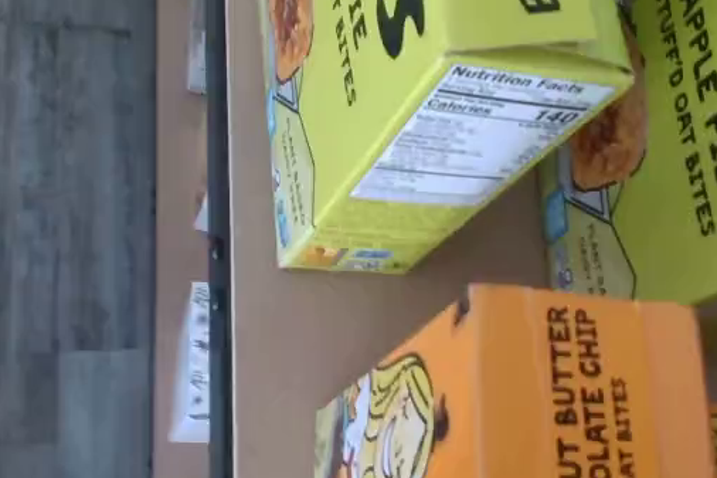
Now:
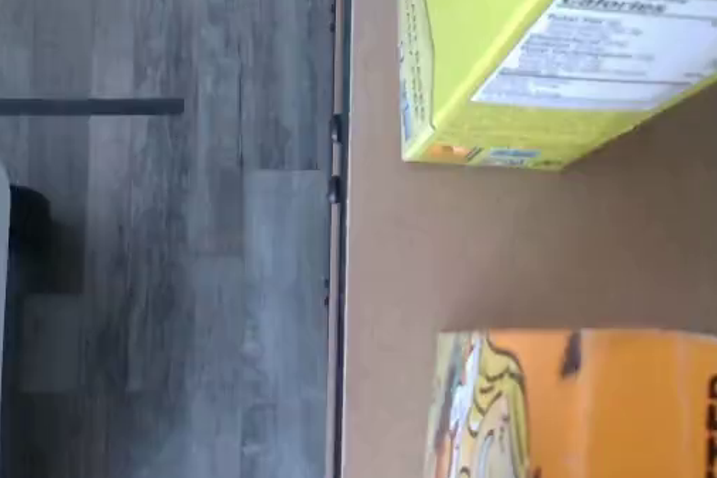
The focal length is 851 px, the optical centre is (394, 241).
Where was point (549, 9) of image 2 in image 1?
[418, 110]
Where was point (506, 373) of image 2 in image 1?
[402, 370]
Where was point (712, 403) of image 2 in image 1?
[550, 324]
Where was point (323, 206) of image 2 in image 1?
[143, 384]
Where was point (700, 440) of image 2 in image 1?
[546, 347]
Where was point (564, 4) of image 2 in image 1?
[428, 107]
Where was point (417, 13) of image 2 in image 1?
[295, 144]
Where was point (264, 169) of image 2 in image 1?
[80, 350]
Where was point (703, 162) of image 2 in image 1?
[511, 266]
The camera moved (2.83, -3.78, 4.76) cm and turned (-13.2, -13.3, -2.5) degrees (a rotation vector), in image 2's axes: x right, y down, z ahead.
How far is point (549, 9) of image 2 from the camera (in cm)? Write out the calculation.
Same point in image 1: (418, 110)
Lens distortion: small
Corrected for the turn = (418, 110) rotated by (13.2, 13.3, 2.5) degrees = (641, -106)
Parallax in y = -106 - 9 = -115 px
Pixels from centre = -106 - 241 = -347 px
Depth = (focal length * move down - pixels from centre * move ahead) / parallax = (851 * (-3.78) - (-347) * 4.76) / (-115) = (-3216.78 - (-1651.72)) / (-115) = -1565.06 / (-115) = 13.6 cm
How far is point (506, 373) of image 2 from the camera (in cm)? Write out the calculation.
Same point in image 1: (402, 370)
Lens distortion: small
Corrected for the turn = (402, 370) rotated by (13.2, 13.3, 2.5) degrees = (602, 178)
Parallax in y = 178 - 373 = -195 px
Pixels from centre = 178 - 241 = -63 px
Depth = (focal length * move down - pixels from centre * move ahead) / parallax = (851 * (-3.78) - (-63) * 4.76) / (-195) = (-3216.78 - (-299.88)) / (-195) = -2916.9 / (-195) = 15.0 cm
